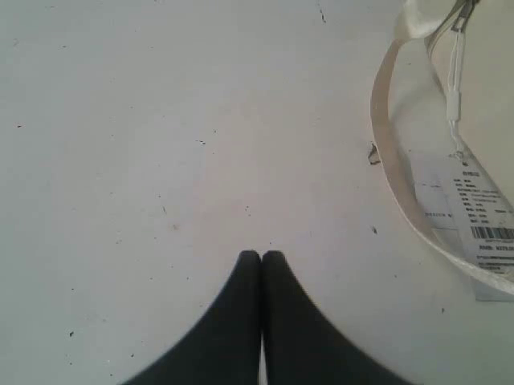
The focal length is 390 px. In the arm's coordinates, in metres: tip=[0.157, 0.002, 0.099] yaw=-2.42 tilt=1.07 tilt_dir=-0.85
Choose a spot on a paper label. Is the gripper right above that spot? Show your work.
Paper label: pixel (474, 217)
Spot straight below the gripper: (256, 378)
Offset right in the image ≈ 0.143 m
Offset up in the image ≈ 0.097 m
Image right, in the arm's axes = (cos(yaw), sin(yaw)) = (cos(-2.42), sin(-2.42)) = (-0.751, -0.661)
Image up, in the arm's axes = (-sin(yaw), cos(yaw)) = (0.661, -0.751)
Move = offset right * image right + offset up * image up = 0.143 * (-0.751, -0.661) + 0.097 * (0.661, -0.751) = (-0.043, -0.167) m
Target = tip + move = (0.157, 0.002) + (-0.043, -0.167) = (0.114, -0.165) m
Length of the move = sqrt((-0.043)^2 + (-0.167)^2) = 0.172 m
Lined up (within 0.02 m)? 0.172 >= 0.02, so no
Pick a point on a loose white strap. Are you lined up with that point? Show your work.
Loose white strap: pixel (385, 160)
Spot straight below the gripper: (256, 378)
Offset right in the image ≈ 0.094 m
Offset up in the image ≈ 0.143 m
Image right, in the arm's axes = (cos(yaw), sin(yaw)) = (cos(-2.42), sin(-2.42)) = (-0.751, -0.661)
Image up, in the arm's axes = (-sin(yaw), cos(yaw)) = (0.661, -0.751)
Move = offset right * image right + offset up * image up = 0.094 * (-0.751, -0.661) + 0.143 * (0.661, -0.751) = (0.024, -0.170) m
Target = tip + move = (0.157, 0.002) + (0.024, -0.170) = (0.181, -0.168) m
Length of the move = sqrt(0.024^2 + (-0.170)^2) = 0.172 m
Lined up (within 0.02 m)? 0.172 >= 0.02, so no
